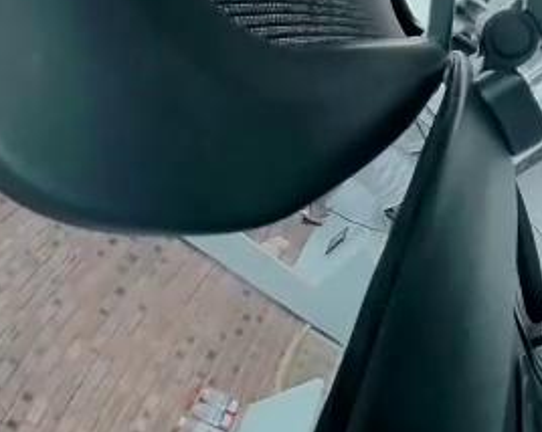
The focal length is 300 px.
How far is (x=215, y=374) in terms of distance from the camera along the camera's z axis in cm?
128.5

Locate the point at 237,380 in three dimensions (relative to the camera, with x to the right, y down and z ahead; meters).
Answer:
(-0.191, 0.725, 1.301)

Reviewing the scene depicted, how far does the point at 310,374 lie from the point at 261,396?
313mm

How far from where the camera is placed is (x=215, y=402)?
113.7cm

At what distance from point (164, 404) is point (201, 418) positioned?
0.16 metres

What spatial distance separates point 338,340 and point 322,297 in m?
0.36

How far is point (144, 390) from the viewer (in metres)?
1.13

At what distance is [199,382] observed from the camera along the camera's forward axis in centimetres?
123.1

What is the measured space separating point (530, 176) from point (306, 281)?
1687 millimetres

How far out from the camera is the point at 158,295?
4.678 ft

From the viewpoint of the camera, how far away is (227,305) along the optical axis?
1.54 m

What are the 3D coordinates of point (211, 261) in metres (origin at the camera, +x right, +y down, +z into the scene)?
(-0.314, 0.227, 1.667)

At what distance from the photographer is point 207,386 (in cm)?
123.1

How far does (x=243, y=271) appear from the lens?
5.269 ft

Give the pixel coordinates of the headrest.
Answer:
[148,27]
